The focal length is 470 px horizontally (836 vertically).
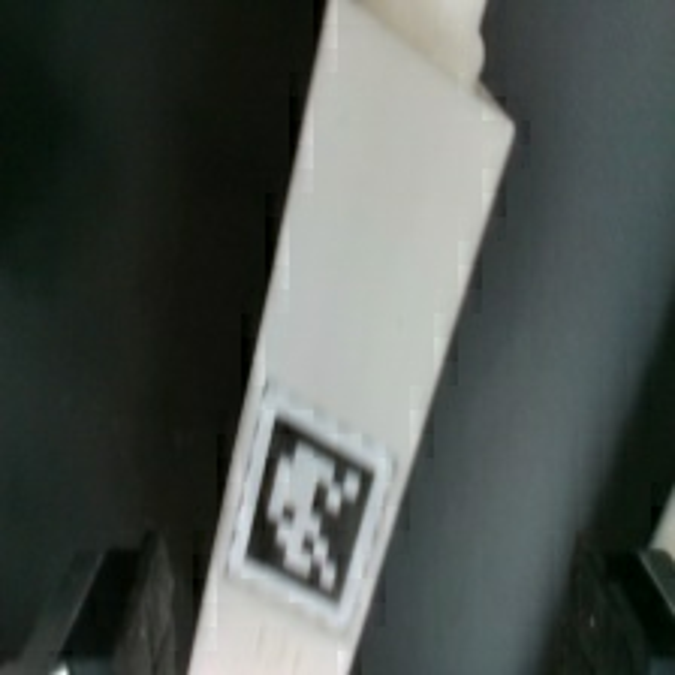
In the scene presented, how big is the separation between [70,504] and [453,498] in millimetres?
99

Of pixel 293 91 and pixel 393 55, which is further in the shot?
pixel 293 91

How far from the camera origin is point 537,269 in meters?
0.11

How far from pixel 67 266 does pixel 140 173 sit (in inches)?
0.86

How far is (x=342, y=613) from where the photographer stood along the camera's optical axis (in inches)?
3.78

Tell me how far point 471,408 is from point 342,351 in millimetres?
49

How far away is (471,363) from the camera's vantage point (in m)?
0.12

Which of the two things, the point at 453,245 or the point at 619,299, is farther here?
the point at 619,299

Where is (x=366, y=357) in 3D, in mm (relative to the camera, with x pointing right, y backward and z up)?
(4, -82, -2)

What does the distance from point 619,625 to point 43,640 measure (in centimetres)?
8.2

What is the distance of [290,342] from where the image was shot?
8.2cm

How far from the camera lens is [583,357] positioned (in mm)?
114

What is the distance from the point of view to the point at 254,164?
10.2cm

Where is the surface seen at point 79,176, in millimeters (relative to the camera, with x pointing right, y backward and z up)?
(-56, -103, 19)

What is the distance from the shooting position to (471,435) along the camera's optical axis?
0.12 meters

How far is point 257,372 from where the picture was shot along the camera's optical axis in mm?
83

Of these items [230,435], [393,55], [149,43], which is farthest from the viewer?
[230,435]

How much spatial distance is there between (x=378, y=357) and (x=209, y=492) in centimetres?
6.2

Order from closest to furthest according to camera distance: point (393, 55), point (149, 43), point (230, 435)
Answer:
point (393, 55)
point (149, 43)
point (230, 435)

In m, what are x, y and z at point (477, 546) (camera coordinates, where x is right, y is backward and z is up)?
(0.036, -0.128, -0.033)

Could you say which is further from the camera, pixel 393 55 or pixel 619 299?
pixel 619 299

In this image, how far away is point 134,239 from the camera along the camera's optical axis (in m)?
0.11

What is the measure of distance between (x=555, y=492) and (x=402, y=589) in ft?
0.14
